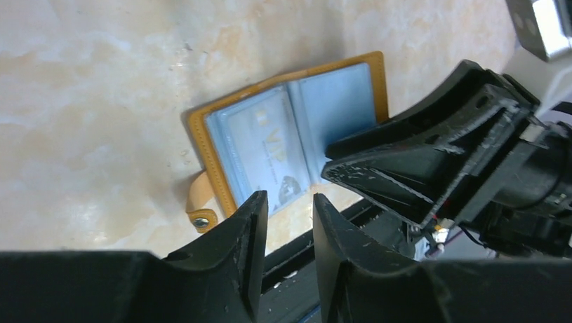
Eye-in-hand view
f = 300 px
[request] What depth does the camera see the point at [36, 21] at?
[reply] 14.2 centimeters
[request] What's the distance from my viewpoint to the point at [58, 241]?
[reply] 16.7 centimeters
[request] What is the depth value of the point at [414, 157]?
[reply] 19.9 centimeters
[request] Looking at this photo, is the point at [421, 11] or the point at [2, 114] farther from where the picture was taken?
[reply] the point at [421, 11]
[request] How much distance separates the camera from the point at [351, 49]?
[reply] 27.6 centimeters
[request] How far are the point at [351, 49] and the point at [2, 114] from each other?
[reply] 24.9 centimeters
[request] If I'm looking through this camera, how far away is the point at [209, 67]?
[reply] 19.8 centimeters
